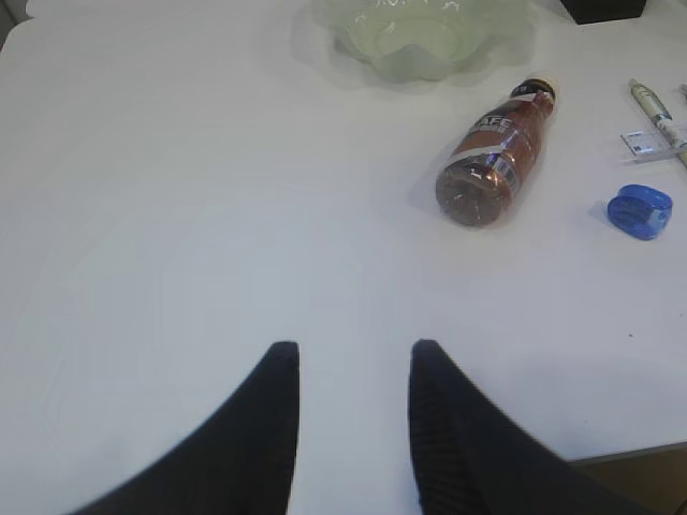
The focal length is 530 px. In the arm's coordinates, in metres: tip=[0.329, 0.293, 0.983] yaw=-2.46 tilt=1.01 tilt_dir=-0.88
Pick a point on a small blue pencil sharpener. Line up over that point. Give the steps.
Small blue pencil sharpener: pixel (640, 211)
Going straight down, the gripper lands: below the image
Offset right in the image ≈ 0.211 m
Offset up in the image ≈ 0.204 m
Image right, in the arm's axes = (cos(yaw), sin(yaw)) = (cos(-2.46), sin(-2.46)) = (-0.777, -0.630)
Image up, in the arm's axes = (-sin(yaw), cos(yaw)) = (0.630, -0.777)
Move = offset right × image right + offset up × image up = 0.211 × (-0.777, -0.630) + 0.204 × (0.630, -0.777) = (-0.035, -0.291) m
Target = tip + move = (0.329, 0.293) + (-0.035, -0.291) = (0.294, 0.002) m
Length of the move = √((-0.035)² + (-0.291)²) = 0.293 m
Lined up to begin with (within 0.02 m)? 0.293 ≥ 0.02, so no
